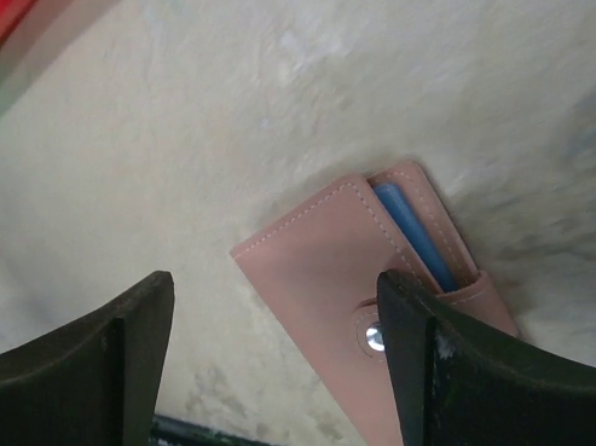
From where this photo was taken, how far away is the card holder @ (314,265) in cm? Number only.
16.3
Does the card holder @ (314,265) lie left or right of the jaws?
right
